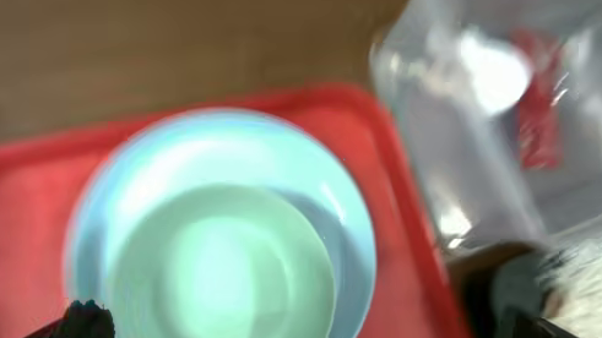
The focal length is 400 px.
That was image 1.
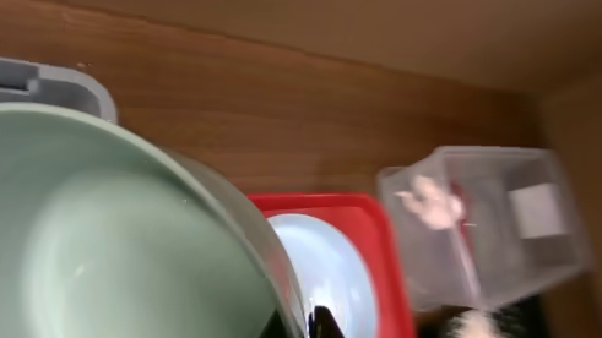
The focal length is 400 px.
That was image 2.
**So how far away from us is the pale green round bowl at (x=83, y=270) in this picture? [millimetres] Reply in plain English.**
As far as I can tell, the pale green round bowl at (x=83, y=270) is 124 millimetres from the camera.

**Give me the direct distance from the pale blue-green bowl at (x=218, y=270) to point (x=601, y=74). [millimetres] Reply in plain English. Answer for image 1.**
The distance from the pale blue-green bowl at (x=218, y=270) to point (x=601, y=74) is 399 millimetres.

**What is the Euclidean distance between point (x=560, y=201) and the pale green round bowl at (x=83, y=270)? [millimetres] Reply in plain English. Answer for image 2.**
As the crow flies, point (x=560, y=201) to the pale green round bowl at (x=83, y=270) is 664 millimetres.

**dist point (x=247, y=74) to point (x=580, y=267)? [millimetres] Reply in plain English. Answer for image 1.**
Measured point to point, point (x=247, y=74) and point (x=580, y=267) are 315 millimetres apart.

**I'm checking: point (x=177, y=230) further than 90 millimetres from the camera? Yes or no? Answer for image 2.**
Yes

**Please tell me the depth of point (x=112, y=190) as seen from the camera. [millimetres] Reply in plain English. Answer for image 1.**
The distance from the camera to point (x=112, y=190) is 245 millimetres.

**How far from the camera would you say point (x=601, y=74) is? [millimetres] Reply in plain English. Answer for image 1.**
Seen from the camera, point (x=601, y=74) lies at a depth of 382 millimetres.

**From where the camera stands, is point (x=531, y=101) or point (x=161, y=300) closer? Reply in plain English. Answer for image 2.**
Of point (x=161, y=300) and point (x=531, y=101), the one nearer the lens is point (x=161, y=300).

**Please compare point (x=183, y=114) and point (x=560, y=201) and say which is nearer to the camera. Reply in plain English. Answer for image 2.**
Of point (x=183, y=114) and point (x=560, y=201), the shallower in depth is point (x=183, y=114).

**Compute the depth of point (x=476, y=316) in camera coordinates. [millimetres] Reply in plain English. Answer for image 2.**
Seen from the camera, point (x=476, y=316) lies at a depth of 540 millimetres.

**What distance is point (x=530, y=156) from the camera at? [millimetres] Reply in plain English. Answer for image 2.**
Point (x=530, y=156) appears at a camera distance of 592 millimetres.

